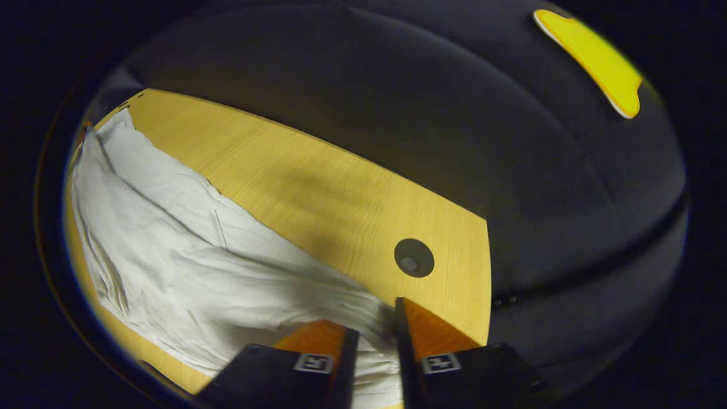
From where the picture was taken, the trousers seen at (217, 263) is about 0.163 m away.
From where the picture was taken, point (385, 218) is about 0.283 m away.
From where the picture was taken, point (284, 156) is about 0.284 m away.
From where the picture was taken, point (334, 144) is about 0.332 m away.
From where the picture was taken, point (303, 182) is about 0.270 m away.
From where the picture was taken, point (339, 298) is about 0.183 m away.
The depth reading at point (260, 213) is 0.223 m.
